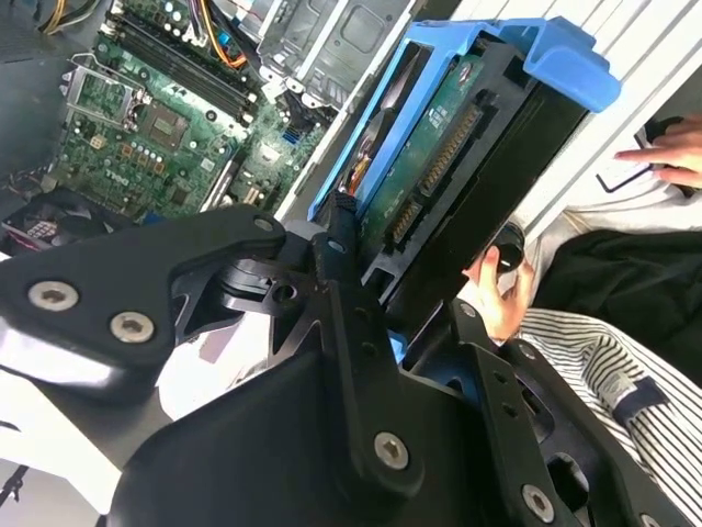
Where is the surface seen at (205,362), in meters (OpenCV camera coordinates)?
(-0.143, 0.101, 0.433)

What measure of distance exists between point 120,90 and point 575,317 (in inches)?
31.48

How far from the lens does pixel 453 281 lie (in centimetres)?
12.4

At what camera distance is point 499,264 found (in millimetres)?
515

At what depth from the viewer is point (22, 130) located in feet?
1.31

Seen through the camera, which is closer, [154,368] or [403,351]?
[154,368]

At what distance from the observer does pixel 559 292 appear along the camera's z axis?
2.643 ft

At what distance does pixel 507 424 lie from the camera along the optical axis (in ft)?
0.26

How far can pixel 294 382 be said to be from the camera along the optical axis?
76 mm

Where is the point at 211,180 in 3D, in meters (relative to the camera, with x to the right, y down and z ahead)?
(-0.158, -0.093, 0.498)

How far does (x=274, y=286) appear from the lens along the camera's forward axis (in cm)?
10.8

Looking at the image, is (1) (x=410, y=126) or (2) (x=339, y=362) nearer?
(2) (x=339, y=362)

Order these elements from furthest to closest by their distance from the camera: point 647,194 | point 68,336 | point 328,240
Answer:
point 647,194 > point 328,240 > point 68,336

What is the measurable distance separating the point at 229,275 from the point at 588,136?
0.52m

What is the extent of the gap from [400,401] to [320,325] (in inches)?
0.94

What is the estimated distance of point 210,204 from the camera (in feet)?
1.43

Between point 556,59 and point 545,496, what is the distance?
85mm

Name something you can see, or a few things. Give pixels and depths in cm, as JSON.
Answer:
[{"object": "disk", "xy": [450, 154], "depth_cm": 11.2}]
